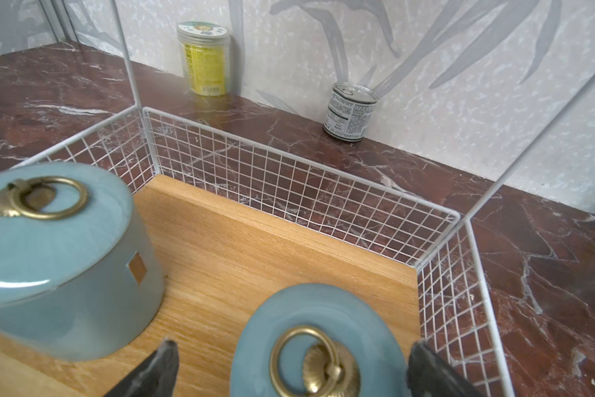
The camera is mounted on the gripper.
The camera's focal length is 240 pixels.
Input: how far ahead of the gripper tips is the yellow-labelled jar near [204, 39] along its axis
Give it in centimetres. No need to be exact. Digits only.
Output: 38
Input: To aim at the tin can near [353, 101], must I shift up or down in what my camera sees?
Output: up
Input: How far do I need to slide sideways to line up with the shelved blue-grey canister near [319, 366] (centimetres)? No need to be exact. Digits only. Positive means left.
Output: -1
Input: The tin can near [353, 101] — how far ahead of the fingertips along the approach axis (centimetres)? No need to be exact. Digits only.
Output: 33
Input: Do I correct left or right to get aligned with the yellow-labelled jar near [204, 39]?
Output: left
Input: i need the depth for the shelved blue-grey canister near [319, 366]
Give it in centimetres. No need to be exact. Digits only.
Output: 9
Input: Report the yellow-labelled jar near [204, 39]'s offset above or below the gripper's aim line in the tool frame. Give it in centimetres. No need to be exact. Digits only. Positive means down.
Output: -15
